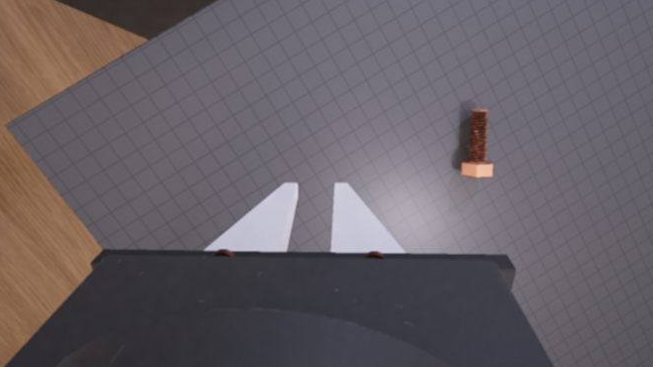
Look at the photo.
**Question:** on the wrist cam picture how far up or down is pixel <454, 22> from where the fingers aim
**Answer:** up by 39 mm

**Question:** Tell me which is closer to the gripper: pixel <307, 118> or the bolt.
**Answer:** pixel <307, 118>

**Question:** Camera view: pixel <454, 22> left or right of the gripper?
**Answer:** right

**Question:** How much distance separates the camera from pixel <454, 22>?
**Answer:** about 396 mm

